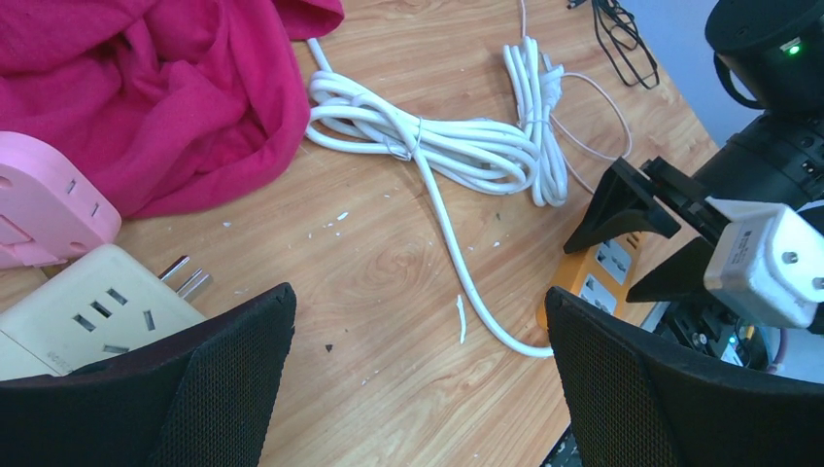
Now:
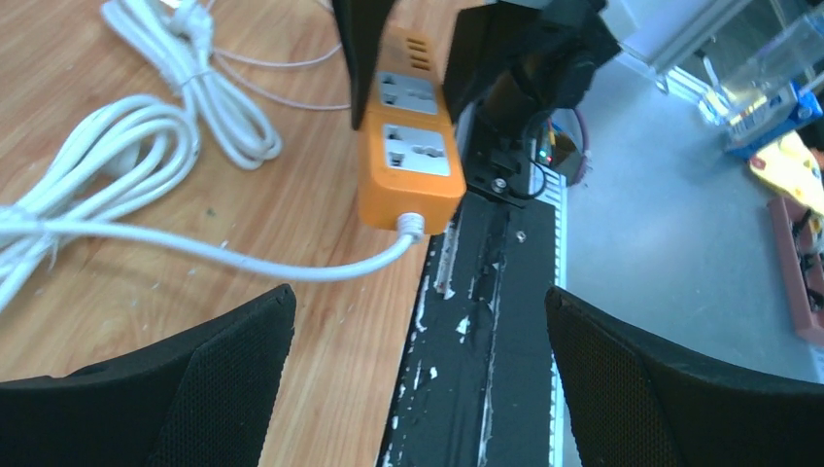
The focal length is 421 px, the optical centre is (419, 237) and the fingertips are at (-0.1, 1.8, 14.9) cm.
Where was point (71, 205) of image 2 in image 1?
[432, 150]
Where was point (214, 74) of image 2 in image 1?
[549, 126]
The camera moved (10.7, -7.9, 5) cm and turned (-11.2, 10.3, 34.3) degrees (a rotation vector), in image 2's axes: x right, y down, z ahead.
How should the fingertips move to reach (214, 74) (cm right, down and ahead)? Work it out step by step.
Match in image 1: (549, 126)
Lens distortion: small
Without the rotation = (549, 126) rotated by (11.2, -10.3, -34.3) degrees = (367, 4)
Disparity in x = 367 - 214 = 153 px
Pixels from centre = 367 - 419 = -52 px
Depth = (focal length × move right - pixels from centre × move ahead) / disparity = (421 × 10.7 - (-52) × 5) / 153 = (4504.7 - (-260)) / 153 = 4764.7 / 153 = 31.1 cm
Right of the camera ≈ -15.4 cm
Down from the camera ≈ -12.2 cm
Offset = (right, down, depth) - fingertips = (-15.4, -12.2, 31.1) - (-0.1, 1.8, 14.9) = (-15.3, -14.0, 16.2) cm
If I closed now, would that point be between the fingertips? no
